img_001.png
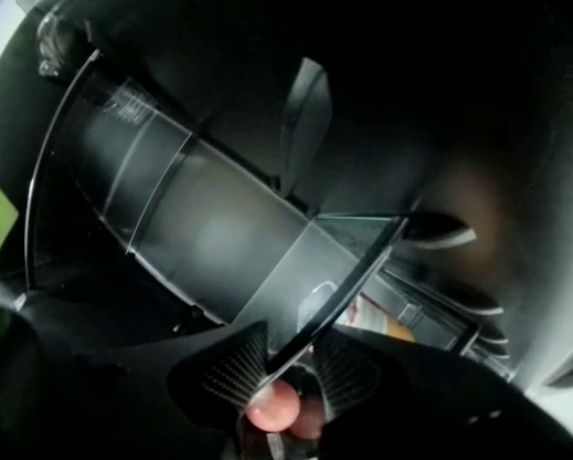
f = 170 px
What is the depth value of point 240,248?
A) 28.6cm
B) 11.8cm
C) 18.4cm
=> A
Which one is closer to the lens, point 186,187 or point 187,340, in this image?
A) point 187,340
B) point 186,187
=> A
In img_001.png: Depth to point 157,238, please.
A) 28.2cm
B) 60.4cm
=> A
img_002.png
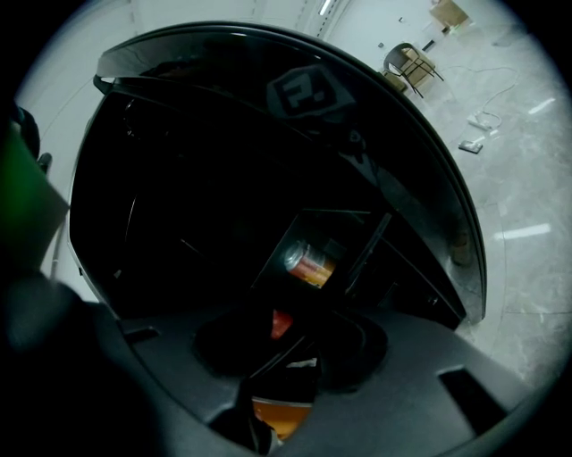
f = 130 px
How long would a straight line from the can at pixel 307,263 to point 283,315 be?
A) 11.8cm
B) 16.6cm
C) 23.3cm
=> B
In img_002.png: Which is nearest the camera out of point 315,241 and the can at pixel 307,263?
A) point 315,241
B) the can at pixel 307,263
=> B
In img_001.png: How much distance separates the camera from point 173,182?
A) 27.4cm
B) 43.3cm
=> A
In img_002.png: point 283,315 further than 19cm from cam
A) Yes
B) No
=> A
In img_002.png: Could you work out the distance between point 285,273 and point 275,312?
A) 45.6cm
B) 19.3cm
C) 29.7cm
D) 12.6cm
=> D
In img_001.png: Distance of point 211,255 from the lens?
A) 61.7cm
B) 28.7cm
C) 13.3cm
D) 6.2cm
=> B
